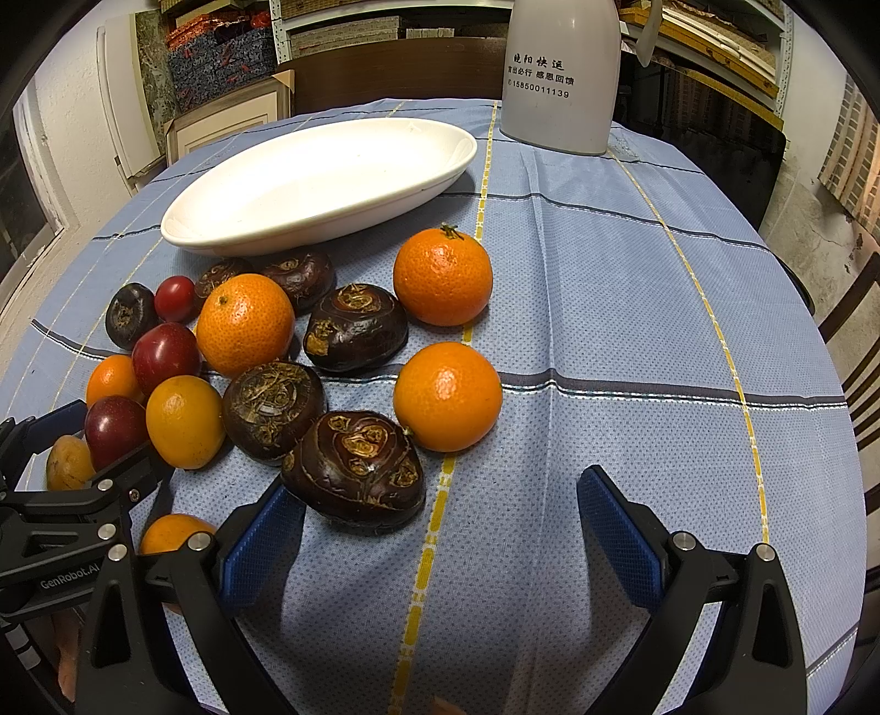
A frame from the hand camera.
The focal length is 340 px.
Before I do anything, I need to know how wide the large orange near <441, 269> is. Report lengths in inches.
Close to 1.7 in.
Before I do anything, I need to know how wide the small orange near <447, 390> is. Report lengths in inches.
Close to 1.3 in.
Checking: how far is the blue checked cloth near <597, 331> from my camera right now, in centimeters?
The blue checked cloth near <597, 331> sits about 15.3 cm away.
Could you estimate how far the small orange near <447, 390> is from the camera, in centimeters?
Roughly 10.1 cm.
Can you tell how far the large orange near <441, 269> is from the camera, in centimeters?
I'd say 13.0 cm.
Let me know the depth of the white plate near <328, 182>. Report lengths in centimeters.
Somewhere near 24.1 cm.
